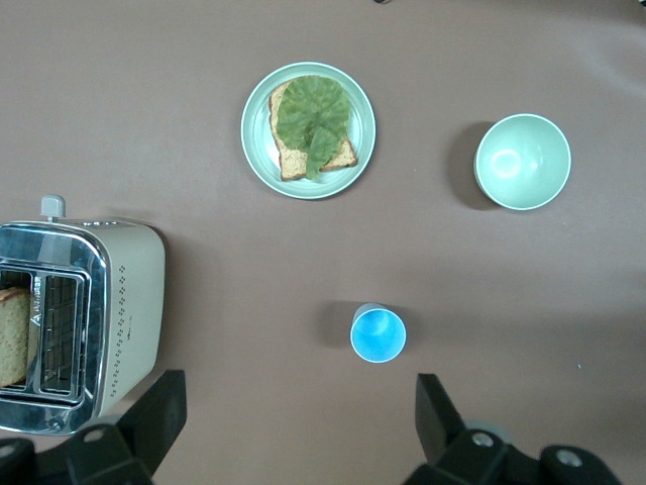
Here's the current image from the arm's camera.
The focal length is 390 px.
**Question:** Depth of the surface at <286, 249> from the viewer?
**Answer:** The depth is 619 mm.

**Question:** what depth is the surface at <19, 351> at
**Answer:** That's 456 mm.

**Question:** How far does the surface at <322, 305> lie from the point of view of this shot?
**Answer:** Its depth is about 627 mm.

